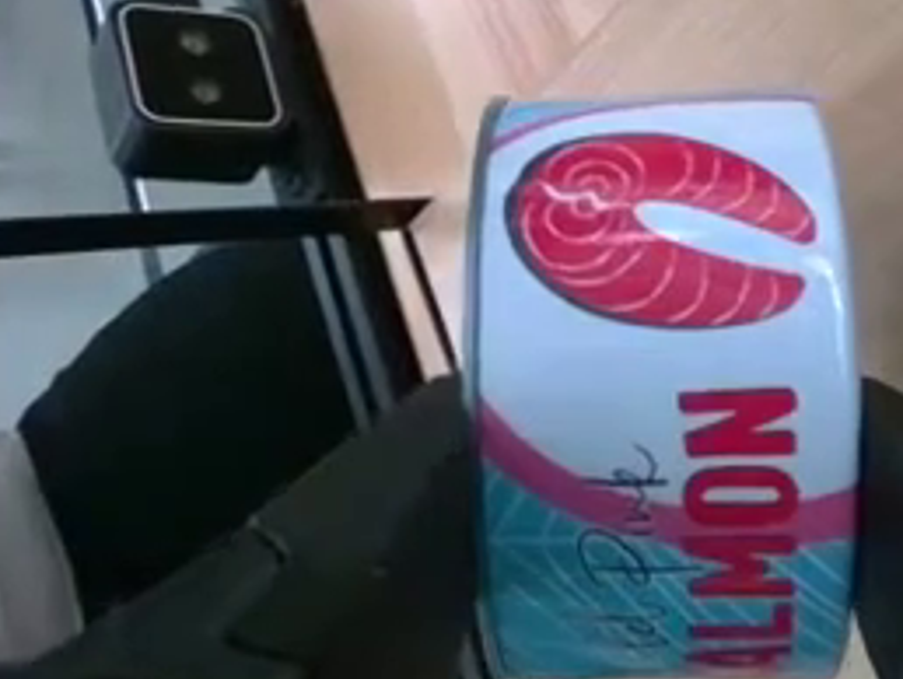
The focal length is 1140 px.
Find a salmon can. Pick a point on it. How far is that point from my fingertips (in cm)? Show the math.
Where the fingertips would meet: pixel (669, 415), depth ~ 10.9 cm
Salmon can: pixel (673, 400), depth ~ 9.3 cm
Ahead = object depth - fingertip depth = 9.3 - 10.9 = -1.6 cm
Right of the fingertips ~ -0.1 cm
Down from the fingertips ~ -0.4 cm
Total distance = sqrt(ahead**2 + right**2 + down**2) = sqrt((-1.6)**2 + (-0.1)**2 + (-0.4)**2) = 1.7 cm
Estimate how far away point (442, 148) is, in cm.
30.5
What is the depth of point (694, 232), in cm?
9.8
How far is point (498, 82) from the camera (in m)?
0.29
